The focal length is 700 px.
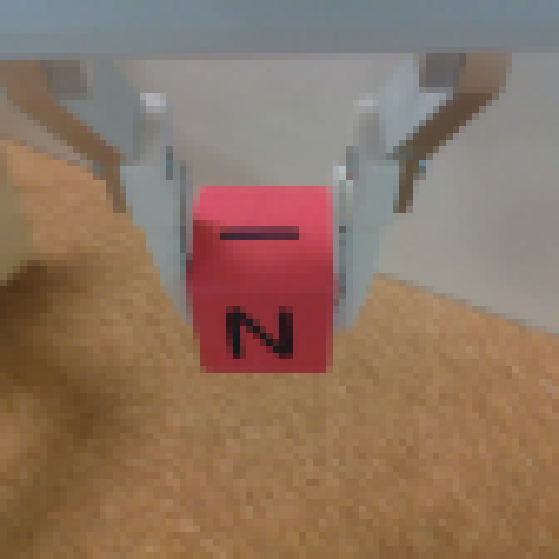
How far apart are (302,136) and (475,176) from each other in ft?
0.337

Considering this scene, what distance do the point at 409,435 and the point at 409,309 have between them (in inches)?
3.27

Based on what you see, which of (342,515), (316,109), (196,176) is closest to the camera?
(342,515)

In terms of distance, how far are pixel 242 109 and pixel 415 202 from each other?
11.5 centimetres

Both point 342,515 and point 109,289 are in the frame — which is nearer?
point 342,515

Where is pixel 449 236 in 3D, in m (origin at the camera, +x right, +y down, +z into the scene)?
(0.089, -0.024, 0.384)

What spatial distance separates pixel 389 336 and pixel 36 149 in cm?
29.9

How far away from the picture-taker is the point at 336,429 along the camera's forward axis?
0.358 m

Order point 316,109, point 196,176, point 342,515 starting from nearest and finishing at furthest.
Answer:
1. point 342,515
2. point 316,109
3. point 196,176

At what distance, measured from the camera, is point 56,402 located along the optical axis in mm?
373

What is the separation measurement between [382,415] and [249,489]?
0.078 m

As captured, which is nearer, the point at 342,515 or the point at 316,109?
the point at 342,515

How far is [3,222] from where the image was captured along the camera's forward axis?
401mm

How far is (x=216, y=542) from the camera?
12.63 inches

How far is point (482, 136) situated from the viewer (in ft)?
1.097

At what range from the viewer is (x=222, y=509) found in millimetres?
331

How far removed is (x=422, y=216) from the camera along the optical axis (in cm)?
38.2

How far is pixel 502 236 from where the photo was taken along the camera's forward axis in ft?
1.207

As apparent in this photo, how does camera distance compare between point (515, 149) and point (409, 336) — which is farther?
point (409, 336)

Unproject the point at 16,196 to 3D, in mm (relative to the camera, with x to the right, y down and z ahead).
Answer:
(-153, -48, 402)

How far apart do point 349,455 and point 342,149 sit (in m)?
0.167

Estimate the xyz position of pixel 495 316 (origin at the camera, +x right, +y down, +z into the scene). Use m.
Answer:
(0.121, 0.021, 0.405)

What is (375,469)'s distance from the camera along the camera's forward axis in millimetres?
343
